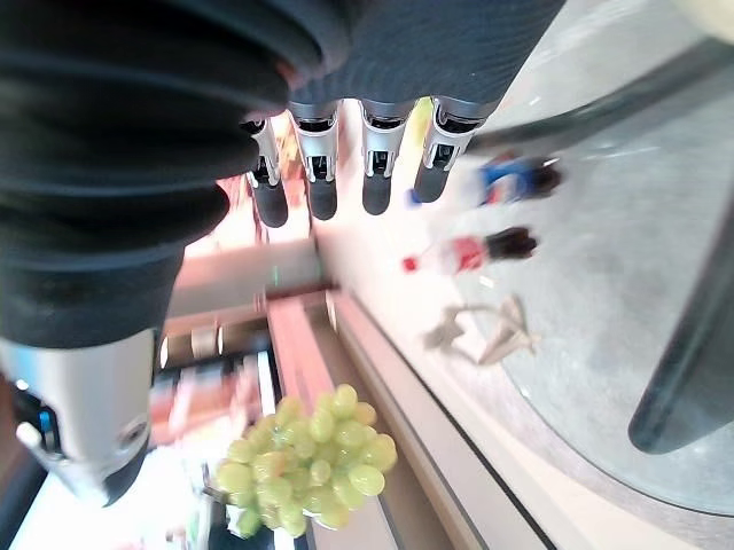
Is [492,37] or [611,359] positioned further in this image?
[611,359]

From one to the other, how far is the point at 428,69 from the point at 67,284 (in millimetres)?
78

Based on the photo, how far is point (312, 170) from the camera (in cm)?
17.9

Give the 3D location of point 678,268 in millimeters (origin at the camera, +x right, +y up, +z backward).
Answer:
(370, 29, -408)

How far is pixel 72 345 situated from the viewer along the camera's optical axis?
7.9cm

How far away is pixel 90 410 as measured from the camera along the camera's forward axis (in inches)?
3.45

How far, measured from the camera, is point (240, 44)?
0.155 feet

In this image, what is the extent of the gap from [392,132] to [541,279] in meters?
0.564

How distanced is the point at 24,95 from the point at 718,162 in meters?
0.519

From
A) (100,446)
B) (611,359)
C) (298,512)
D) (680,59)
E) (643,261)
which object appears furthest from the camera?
(611,359)

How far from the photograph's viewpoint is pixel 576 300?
0.543 metres

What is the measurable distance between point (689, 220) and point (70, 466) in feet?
1.780

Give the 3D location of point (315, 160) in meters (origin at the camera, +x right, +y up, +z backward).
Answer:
(-0.016, 0.064, -0.174)

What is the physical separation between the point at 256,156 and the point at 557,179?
537mm

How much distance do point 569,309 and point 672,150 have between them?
0.808ft

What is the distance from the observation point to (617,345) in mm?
496

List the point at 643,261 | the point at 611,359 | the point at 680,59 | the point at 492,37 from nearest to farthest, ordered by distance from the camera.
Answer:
the point at 492,37 < the point at 680,59 < the point at 643,261 < the point at 611,359

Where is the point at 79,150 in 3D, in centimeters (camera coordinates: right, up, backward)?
(-3.4, 1.8, -4.6)

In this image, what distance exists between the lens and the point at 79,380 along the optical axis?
83 mm

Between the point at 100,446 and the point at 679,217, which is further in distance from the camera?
the point at 679,217

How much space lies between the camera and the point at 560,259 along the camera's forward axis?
21.71 inches

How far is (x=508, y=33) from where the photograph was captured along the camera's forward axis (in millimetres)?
68
